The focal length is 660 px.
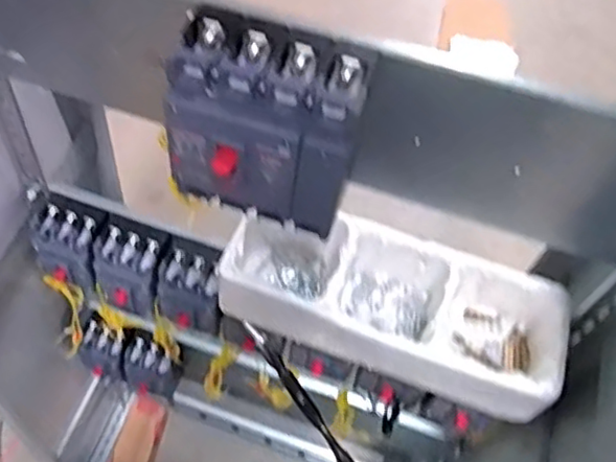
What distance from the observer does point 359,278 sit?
753 millimetres

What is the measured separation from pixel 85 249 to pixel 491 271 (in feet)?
1.50

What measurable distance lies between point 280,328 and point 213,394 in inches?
8.46

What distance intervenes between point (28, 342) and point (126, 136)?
816mm

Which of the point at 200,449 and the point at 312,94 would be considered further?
the point at 200,449

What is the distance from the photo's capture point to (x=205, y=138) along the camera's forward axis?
496 millimetres

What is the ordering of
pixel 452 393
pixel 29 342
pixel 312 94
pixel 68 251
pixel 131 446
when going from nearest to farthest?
1. pixel 312 94
2. pixel 452 393
3. pixel 68 251
4. pixel 29 342
5. pixel 131 446

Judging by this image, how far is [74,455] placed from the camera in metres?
1.45

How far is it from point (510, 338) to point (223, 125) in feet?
1.36

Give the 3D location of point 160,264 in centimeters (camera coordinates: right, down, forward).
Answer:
(-17.3, 4.0, 75.9)

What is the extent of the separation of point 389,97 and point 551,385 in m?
0.37

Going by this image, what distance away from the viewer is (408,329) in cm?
72.6

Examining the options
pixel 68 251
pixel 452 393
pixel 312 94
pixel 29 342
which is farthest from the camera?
pixel 29 342

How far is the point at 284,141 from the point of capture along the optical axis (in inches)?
18.62

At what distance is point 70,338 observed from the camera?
36.68 inches

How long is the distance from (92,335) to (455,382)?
0.62 m

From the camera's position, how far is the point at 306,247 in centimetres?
76.8

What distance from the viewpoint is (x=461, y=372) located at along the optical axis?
0.64 m

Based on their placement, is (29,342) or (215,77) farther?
(29,342)

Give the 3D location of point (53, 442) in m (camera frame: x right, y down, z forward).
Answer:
(-0.476, 0.396, 1.212)

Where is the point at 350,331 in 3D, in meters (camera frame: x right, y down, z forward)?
(0.040, 0.097, 0.649)

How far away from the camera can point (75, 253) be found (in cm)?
76.5
